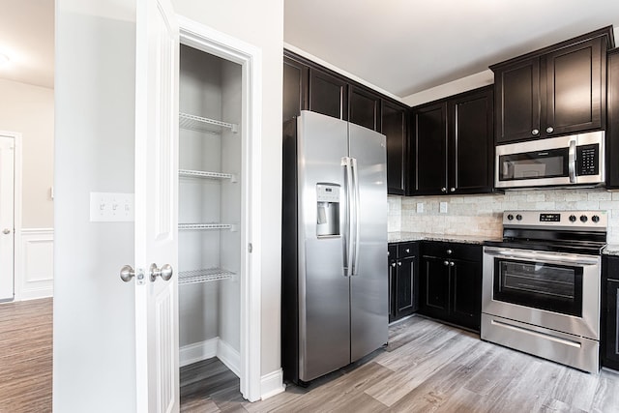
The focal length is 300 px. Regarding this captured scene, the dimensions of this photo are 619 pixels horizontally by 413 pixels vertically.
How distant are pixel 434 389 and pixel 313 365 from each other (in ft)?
2.78

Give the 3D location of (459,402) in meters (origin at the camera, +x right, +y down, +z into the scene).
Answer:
(0.96, 1.25, 1.89)

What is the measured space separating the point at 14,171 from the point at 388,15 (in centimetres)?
498

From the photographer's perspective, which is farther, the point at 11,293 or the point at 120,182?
the point at 11,293

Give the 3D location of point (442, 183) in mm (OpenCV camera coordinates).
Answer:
(1566, -273, 3492)

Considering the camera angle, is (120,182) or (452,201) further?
(452,201)

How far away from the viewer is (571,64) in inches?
100

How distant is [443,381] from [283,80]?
2570 millimetres

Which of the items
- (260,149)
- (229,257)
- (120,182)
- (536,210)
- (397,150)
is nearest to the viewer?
(120,182)

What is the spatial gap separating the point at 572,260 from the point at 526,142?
1.12 meters

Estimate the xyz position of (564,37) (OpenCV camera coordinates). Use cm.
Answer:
(239, -159, 278)

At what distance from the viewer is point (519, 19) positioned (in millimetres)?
2512

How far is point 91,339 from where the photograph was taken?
4.66ft

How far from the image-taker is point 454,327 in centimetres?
313

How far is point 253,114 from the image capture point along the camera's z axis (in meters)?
1.93

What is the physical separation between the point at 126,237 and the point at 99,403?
2.64 ft

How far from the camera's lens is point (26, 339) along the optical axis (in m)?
2.82

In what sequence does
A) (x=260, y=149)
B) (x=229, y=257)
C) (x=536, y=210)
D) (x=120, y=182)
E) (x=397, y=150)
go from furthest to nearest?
(x=397, y=150), (x=536, y=210), (x=229, y=257), (x=260, y=149), (x=120, y=182)

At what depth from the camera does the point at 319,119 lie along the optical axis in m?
2.08

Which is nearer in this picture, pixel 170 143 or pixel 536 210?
pixel 170 143

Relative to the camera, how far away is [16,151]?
13.1 feet

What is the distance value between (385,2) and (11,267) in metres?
5.42

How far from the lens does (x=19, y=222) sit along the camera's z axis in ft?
13.2
